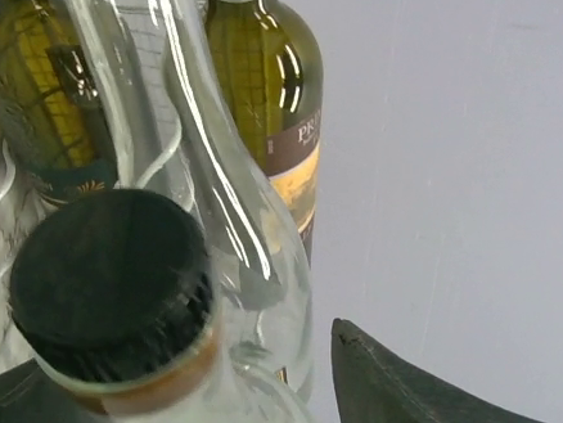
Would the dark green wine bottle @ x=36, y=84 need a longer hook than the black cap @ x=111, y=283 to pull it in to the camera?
yes

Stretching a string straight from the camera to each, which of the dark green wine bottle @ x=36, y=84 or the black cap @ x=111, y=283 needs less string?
the black cap

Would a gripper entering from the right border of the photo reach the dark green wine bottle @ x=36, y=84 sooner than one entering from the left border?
no

